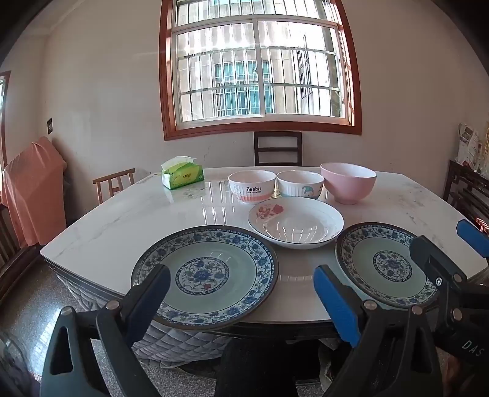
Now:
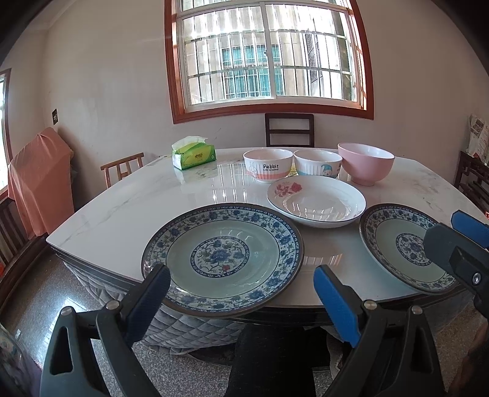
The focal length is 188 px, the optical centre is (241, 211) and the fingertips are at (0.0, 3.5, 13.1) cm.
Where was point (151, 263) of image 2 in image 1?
[140, 281]
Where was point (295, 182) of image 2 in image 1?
[276, 204]
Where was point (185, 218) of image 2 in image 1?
[172, 239]
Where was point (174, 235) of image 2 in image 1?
[161, 255]
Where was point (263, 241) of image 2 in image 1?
[242, 262]
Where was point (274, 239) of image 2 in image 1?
[253, 260]
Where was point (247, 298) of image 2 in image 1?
[225, 314]
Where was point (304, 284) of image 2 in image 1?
[279, 302]
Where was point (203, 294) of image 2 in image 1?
[186, 309]
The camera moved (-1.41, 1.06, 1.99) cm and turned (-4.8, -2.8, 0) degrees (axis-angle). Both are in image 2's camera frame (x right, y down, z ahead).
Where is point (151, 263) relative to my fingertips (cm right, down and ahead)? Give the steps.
Same point in image 1: (140, 281)
Lens distortion: too large to triangulate
Depth by eye ≈ 20.1 cm
Right of the camera ≈ -10.7 cm
Down from the camera ≈ 6.3 cm
From the fingertips = (right, down, depth) - fingertips = (-10.7, 6.3, 20.1) - (0.0, 3.5, 13.1) = (-10.7, 2.8, 7.0) cm
Between the fingers? no
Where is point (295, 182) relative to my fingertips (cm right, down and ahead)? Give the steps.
Same point in image 1: (276, 204)
Lens distortion: small
Without the rotation = (276, 204) rotated by (4.8, 2.8, 0) degrees = (286, 188)
Parallax in x = 286 - 295 = -9 px, too small to triangulate
Depth by eye ≈ 35.7 cm
Right of the camera ≈ 10.6 cm
Down from the camera ≈ -5.6 cm
From the fingertips = (right, down, depth) - fingertips = (10.6, -5.6, 35.7) - (0.0, 3.5, 13.1) = (10.6, -9.1, 22.6) cm
Between the fingers? no
